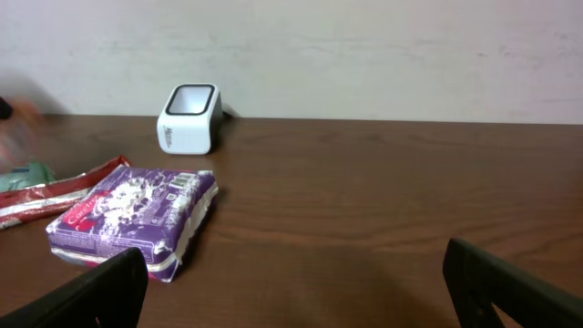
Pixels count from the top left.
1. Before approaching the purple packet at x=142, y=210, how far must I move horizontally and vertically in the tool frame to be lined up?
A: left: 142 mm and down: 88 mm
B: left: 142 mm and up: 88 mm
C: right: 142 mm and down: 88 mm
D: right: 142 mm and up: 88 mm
A
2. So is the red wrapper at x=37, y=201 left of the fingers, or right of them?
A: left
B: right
A
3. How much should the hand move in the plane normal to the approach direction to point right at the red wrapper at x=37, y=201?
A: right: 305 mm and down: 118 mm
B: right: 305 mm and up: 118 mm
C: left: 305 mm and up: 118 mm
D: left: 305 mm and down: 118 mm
D
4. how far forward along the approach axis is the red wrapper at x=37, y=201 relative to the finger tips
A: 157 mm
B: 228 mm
B
